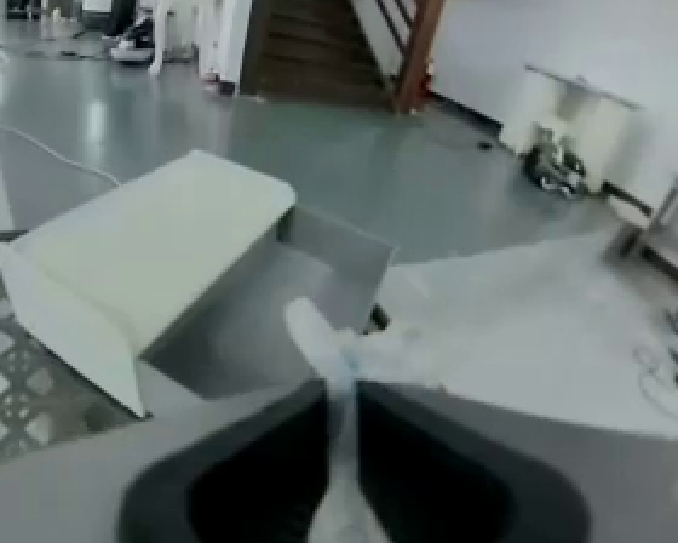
Along the viewing direction, how far away is the surface at x=652, y=359, in metres?
=> 1.40 metres
how far away is the surface at x=427, y=54 from the camera in this shot
Measure in metres.
=> 2.71 metres
What's the z-distance of the surface at x=190, y=192 from the camera, in metres?
=> 0.35 metres
From the camera, how far is the surface at x=313, y=263, in metres?
=> 0.43 metres
